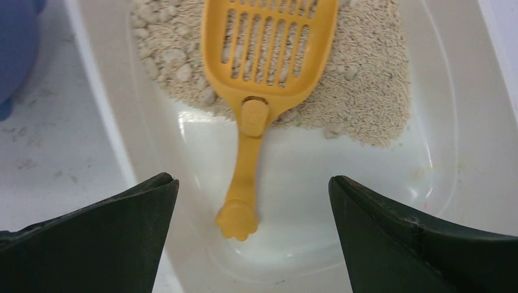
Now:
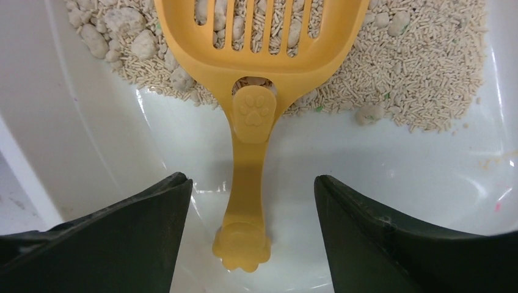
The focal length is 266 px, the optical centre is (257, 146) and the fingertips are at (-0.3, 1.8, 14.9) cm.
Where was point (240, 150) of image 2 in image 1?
[243, 143]
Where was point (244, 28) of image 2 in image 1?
[251, 67]
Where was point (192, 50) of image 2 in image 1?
[218, 76]
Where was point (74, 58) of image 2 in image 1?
[139, 77]
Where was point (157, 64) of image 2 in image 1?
[191, 86]
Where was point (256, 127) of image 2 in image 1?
[254, 125]
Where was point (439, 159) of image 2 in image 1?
[383, 167]
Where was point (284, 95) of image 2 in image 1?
[274, 109]
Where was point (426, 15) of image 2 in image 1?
[368, 69]
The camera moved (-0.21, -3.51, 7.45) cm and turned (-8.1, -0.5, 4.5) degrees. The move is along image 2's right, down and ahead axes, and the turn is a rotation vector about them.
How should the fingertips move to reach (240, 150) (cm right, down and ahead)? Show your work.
Same point in image 1: (243, 143)
Lens distortion: small
Without the rotation = (243, 143) rotated by (8.1, 0.5, -4.5) degrees = (243, 106)
Shift in y = 106 - 150 = -44 px
Pixels from centre = 106 - 146 = -40 px
Depth = (focal length * move down - pixels from centre * move ahead) / shift = (266 * (-3.51) - (-40) * 7.45) / (-44) = (-933.66 - (-298)) / (-44) = -635.66 / (-44) = 14.4 cm
Right of the camera = (x - centre x) * depth / focal length = (240 - 257) * 14.4 / 266 = -0.9 cm
Down from the camera = (y - centre y) * depth / focal length = (150 - 146) * 14.4 / 266 = 0.2 cm
Offset = (right, down, depth) - fingertips = (-0.9, 0.2, 14.4) - (-0.3, 1.8, 14.9) = (-0.6, -1.6, -0.5) cm
Between the fingers? maybe
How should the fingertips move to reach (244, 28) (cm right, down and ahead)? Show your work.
Same point in image 1: (251, 67)
Lens distortion: small
Without the rotation = (251, 67) rotated by (8.1, 0.5, -4.5) degrees = (245, 25)
Shift in y = 25 - 28 = -3 px, too small to triangulate
Depth by eye: about 15.9 cm
Right of the camera = (x - centre x) * depth / focal length = (244 - 257) * 15.9 / 266 = -0.8 cm
Down from the camera = (y - centre y) * depth / focal length = (28 - 146) * 15.9 / 266 = -7.1 cm
Offset = (right, down, depth) - fingertips = (-0.8, -7.1, 15.9) - (-0.3, 1.8, 14.9) = (-0.5, -8.9, 1.0) cm
Between the fingers? no
